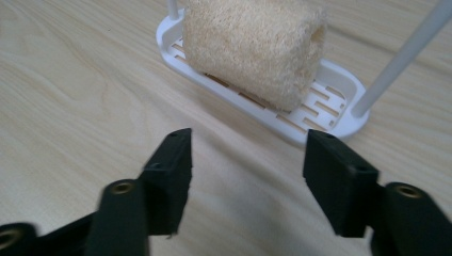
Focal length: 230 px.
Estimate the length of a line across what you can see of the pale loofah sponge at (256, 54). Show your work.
True size: about 8.5 cm
Endpoints: (186, 54), (321, 54)
Size in the image = 321 - 186 = 135 px
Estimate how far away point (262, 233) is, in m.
0.122
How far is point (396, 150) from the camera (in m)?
0.146
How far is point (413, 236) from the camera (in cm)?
4.9
